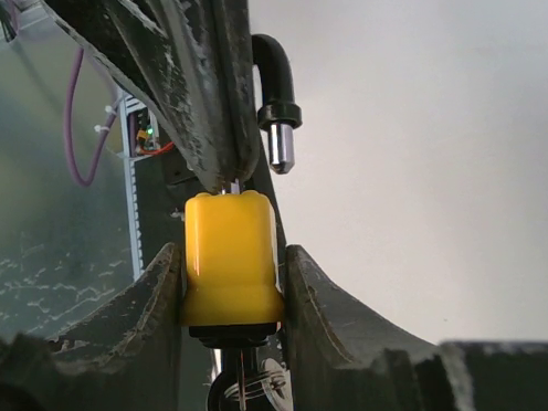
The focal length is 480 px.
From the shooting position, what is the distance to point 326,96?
0.489m

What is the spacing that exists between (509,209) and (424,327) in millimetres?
120

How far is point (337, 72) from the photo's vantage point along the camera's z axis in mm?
498

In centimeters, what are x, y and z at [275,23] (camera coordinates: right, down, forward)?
(0.1, -21.0, 54.6)

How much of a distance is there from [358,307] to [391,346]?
0.023 m

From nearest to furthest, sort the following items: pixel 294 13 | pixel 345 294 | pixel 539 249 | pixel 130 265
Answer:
pixel 345 294, pixel 539 249, pixel 130 265, pixel 294 13

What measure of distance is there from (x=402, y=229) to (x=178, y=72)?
34.1 cm

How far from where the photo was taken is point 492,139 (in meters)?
0.428

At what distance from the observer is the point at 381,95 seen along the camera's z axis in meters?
0.473

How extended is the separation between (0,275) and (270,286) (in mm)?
495

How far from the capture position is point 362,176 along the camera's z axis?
446 mm

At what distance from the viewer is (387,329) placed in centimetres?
8.2

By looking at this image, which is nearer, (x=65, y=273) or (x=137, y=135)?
(x=65, y=273)

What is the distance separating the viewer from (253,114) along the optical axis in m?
0.108

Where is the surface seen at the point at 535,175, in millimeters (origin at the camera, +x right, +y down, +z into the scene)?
(215, -25, 407)

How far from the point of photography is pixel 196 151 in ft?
0.371

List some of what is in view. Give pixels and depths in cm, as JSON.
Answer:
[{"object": "black key", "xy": [219, 407], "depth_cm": 12.7}, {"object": "black shackle", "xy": [271, 83], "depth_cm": 11.6}]

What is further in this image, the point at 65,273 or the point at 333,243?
the point at 65,273
